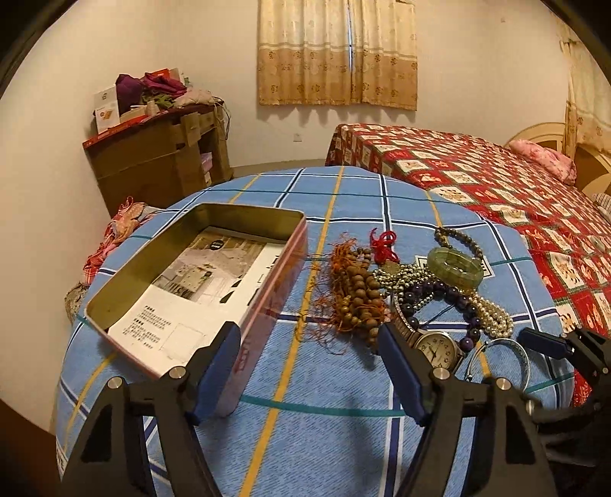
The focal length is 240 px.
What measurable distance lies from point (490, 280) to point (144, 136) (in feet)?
4.345

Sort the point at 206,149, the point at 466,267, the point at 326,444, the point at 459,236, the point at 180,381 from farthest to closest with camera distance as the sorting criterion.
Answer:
the point at 206,149 > the point at 459,236 > the point at 466,267 > the point at 326,444 > the point at 180,381

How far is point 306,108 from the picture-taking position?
1.811 metres

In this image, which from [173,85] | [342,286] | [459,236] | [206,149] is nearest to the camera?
[342,286]

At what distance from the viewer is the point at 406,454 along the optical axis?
0.098m

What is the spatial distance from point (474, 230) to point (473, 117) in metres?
2.736

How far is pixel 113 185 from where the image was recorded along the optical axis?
918 millimetres

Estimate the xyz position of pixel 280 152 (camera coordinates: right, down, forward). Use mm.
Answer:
(-271, -1072, 2078)

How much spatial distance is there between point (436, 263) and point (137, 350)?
0.950 ft

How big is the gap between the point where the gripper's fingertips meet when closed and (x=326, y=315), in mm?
66

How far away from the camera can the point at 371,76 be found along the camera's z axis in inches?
60.48

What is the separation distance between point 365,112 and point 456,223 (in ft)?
6.976

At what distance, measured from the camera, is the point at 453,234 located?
0.264 meters

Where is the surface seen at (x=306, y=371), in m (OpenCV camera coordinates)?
(-0.001, 0.077, 0.156)

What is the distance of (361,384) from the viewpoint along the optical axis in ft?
0.475

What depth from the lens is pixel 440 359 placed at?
140mm

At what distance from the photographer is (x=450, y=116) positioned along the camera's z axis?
5.914 feet

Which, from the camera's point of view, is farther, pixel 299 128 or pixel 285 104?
pixel 299 128

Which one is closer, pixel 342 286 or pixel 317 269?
pixel 342 286

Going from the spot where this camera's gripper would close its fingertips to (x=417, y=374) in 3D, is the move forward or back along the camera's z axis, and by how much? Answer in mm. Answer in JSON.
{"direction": "back", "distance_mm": 58}

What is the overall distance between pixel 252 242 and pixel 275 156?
2.106m

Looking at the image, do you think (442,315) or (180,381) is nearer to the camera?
(180,381)

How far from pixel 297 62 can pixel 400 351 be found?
7.290 ft

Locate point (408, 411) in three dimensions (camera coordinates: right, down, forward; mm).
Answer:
(37, 55, 69)

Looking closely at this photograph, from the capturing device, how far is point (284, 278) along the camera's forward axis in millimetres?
196

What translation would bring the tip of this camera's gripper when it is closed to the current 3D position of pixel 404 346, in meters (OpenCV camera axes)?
(0.042, 0.001, -0.040)

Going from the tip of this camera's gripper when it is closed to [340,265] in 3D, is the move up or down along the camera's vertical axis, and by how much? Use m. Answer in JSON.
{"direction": "up", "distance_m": 0.034}
